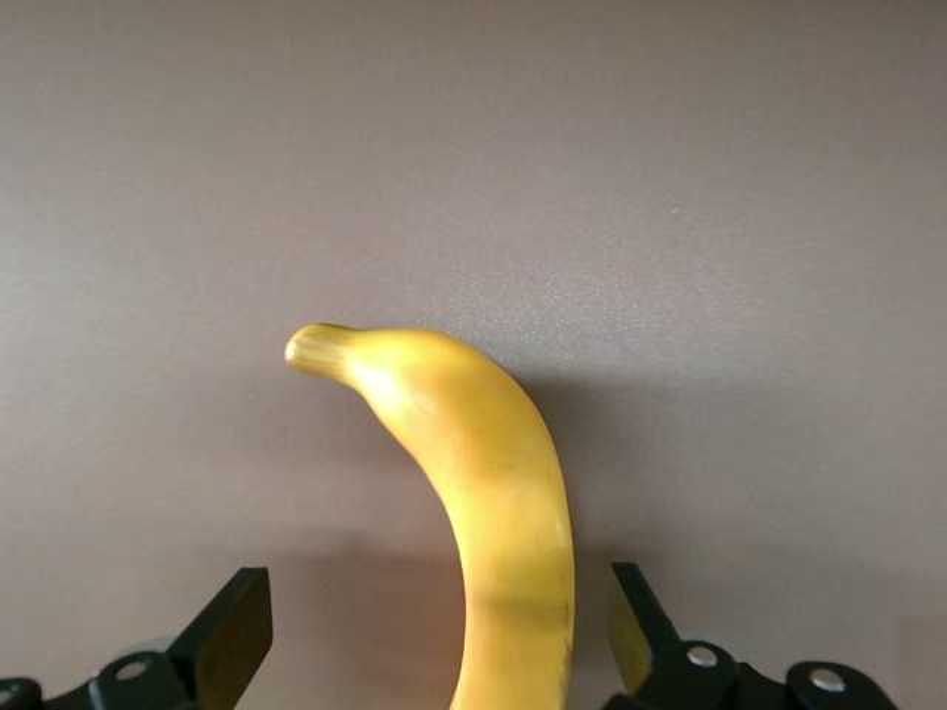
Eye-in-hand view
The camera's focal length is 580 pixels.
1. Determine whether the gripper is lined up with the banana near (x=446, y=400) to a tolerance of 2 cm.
No
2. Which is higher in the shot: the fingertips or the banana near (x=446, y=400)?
The banana near (x=446, y=400)
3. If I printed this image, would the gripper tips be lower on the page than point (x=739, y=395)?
Yes
